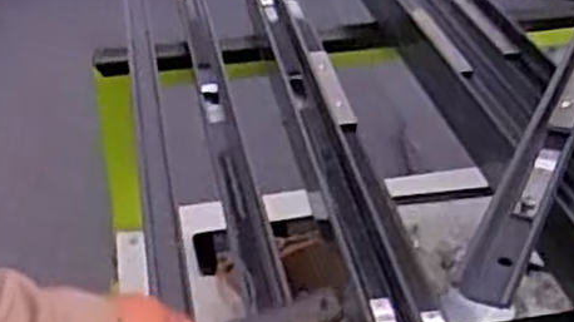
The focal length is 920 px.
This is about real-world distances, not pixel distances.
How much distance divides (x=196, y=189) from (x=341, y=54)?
254 mm

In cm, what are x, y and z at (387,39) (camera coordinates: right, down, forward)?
(12.4, -14.9, 112.0)

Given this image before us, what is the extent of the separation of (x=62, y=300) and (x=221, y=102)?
0.490 m

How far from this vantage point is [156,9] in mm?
1237

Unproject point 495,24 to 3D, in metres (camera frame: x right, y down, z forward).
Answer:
(0.238, -0.156, 1.039)

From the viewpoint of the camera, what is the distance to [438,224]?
3.849 feet

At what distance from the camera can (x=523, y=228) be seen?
0.601 metres

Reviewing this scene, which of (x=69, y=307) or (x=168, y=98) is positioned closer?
(x=69, y=307)

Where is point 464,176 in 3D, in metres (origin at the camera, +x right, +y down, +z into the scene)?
(0.237, 0.020, 1.229)

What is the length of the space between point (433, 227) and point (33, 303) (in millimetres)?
777

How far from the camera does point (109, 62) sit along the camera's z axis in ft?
3.508

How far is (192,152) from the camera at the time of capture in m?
1.135

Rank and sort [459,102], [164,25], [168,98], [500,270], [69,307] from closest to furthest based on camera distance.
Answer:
[69,307] < [500,270] < [459,102] < [168,98] < [164,25]

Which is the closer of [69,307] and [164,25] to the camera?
[69,307]

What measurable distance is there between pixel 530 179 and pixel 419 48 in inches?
19.46

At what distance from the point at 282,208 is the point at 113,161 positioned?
0.251m

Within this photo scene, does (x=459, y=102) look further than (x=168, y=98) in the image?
No

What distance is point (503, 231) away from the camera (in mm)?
602

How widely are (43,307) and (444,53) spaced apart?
0.575 meters

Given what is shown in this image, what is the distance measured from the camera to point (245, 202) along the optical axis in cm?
75.1

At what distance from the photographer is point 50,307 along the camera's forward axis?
47.1 cm

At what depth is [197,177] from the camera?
1.166 m

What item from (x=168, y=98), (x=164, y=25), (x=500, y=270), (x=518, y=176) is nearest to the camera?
(x=500, y=270)
